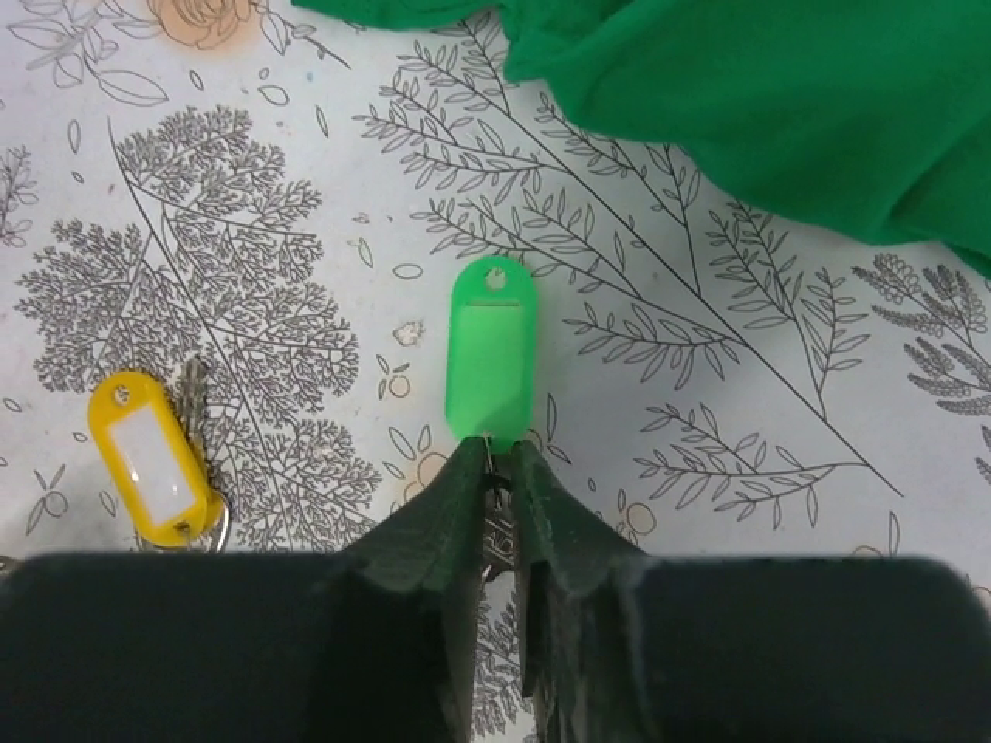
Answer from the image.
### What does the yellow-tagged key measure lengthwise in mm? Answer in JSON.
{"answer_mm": 47}

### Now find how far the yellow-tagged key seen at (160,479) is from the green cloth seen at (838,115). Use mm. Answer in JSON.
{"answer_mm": 167}

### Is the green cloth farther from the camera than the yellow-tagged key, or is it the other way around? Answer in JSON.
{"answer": "yellow-tagged key"}

